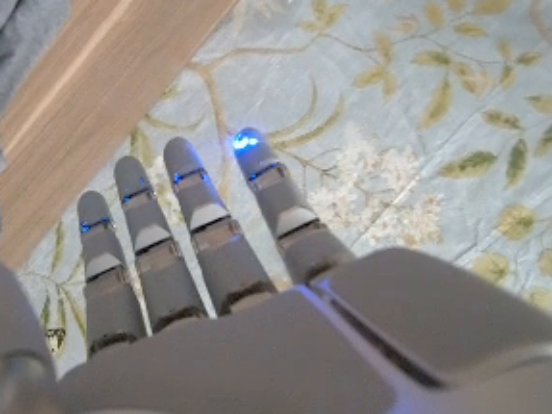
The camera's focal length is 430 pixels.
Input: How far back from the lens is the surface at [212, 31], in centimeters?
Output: Roughly 48.4 centimeters.
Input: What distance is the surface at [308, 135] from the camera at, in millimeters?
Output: Roughly 484 millimeters.
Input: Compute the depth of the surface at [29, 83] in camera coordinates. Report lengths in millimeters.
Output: Roughly 259 millimeters.
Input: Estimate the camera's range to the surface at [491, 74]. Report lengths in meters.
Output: Roughly 0.511 meters.
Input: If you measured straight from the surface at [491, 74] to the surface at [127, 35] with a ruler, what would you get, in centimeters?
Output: Roughly 36.1 centimeters.
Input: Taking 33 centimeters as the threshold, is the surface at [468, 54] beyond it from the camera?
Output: Yes.
